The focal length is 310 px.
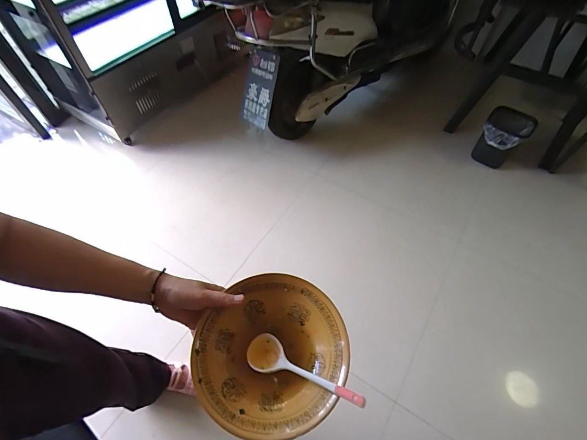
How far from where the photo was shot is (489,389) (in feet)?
3.731

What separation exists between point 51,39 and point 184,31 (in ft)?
1.961

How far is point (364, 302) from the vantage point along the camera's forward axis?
133.2cm

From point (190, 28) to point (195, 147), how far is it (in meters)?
0.633

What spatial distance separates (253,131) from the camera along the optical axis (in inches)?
66.69

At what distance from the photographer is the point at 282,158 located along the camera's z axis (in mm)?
1713

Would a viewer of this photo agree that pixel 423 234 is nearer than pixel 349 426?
No

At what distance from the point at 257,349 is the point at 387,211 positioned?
4.151 ft

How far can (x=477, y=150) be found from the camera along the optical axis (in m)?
1.689

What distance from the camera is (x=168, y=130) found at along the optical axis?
179.8 cm

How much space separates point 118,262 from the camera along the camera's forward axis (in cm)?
41.7

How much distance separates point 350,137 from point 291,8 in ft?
2.666

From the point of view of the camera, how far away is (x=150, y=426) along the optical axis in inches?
39.87

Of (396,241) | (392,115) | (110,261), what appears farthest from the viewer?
(392,115)

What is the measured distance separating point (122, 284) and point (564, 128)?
2.079 metres

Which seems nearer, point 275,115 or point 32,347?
point 32,347

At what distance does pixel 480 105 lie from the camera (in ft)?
5.458

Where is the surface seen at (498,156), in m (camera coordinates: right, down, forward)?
(1.103, -0.340, 1.650)

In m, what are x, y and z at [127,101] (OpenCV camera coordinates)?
(-0.922, -0.657, 1.733)

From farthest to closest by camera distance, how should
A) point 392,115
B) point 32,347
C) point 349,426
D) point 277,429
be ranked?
point 392,115
point 349,426
point 32,347
point 277,429

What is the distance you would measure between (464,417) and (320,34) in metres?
1.603

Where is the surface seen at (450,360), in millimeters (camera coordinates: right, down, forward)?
(603, 540, 1157)

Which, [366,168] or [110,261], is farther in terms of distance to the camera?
[366,168]
